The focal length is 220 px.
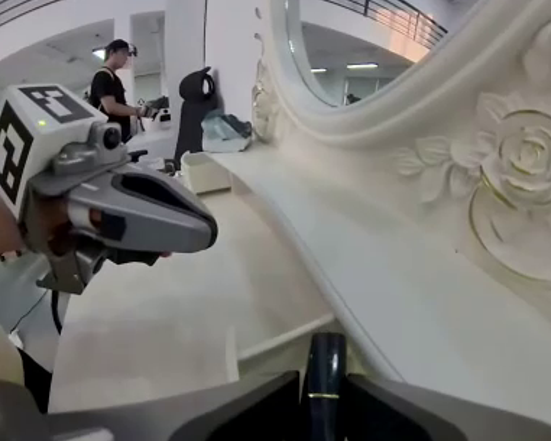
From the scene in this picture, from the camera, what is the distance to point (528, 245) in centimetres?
8.9

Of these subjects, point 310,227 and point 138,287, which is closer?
point 310,227

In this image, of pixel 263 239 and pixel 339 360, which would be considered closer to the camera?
pixel 339 360

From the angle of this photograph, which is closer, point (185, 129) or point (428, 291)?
point (428, 291)

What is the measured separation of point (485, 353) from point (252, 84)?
2.299ft

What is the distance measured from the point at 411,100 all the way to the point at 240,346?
275 millimetres

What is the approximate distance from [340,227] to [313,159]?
0.192 m

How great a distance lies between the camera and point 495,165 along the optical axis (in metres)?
0.105

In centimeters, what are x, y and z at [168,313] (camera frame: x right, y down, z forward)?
(-12.6, 9.9, 23.0)

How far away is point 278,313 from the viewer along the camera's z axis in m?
0.219

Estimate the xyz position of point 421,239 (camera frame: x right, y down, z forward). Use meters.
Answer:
(0.137, 0.013, 0.176)

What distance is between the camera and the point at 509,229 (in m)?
0.102

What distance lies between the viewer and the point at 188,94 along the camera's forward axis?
1.190 meters

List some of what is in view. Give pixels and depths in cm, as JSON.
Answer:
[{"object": "dark lipstick tube", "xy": [323, 402], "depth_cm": 7.9}]

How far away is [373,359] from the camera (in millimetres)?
86

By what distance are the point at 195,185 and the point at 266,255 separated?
25.4 cm

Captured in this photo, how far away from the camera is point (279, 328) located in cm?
20.1

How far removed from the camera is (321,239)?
17.7cm
